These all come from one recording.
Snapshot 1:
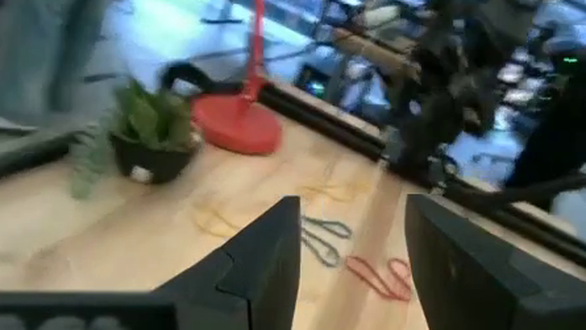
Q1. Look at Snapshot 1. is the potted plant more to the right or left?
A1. left

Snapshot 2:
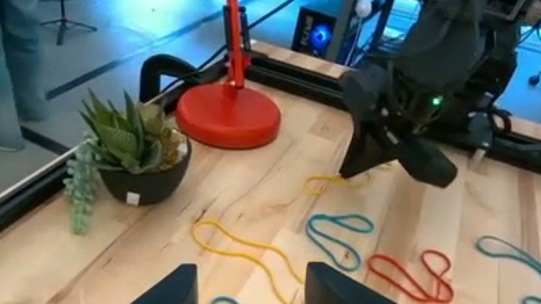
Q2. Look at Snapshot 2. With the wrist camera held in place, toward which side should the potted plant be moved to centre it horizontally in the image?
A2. right

